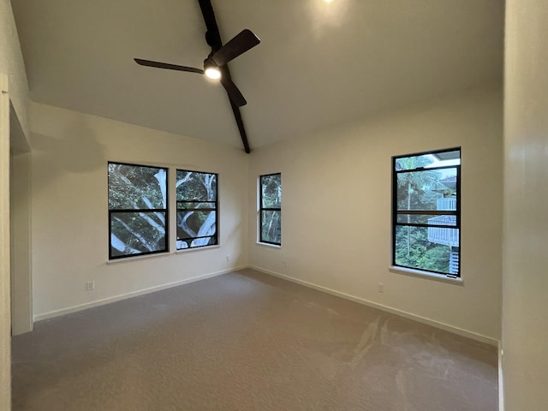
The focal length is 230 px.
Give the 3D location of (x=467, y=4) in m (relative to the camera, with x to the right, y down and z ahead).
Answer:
(1.72, -1.79, 2.04)

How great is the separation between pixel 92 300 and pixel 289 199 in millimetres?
3556

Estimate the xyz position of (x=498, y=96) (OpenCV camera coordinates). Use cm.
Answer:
(241, -117, 246)

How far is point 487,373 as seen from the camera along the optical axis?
2.08 m

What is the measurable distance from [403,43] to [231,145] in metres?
3.53

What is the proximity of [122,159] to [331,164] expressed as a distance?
3.40m

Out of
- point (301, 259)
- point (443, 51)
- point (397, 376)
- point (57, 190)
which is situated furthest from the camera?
point (301, 259)

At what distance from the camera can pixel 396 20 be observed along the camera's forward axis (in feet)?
7.56

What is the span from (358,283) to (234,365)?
220cm

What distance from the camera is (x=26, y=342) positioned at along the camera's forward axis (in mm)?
2535

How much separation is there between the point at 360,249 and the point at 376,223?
1.60ft

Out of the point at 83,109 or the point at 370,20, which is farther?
the point at 83,109

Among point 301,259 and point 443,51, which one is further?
point 301,259

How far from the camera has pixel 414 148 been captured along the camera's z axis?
303cm

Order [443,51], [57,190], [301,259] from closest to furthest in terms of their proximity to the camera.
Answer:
[443,51], [57,190], [301,259]

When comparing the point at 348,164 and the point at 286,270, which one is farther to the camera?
the point at 286,270

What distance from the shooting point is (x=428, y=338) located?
8.60ft

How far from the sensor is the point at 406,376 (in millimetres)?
2053

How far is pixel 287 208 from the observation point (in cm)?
462

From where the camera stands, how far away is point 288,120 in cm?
407

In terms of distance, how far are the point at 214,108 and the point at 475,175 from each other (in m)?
3.88

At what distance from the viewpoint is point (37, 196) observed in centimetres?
300

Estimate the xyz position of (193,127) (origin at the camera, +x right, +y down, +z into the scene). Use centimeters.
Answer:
(-148, -145, 425)
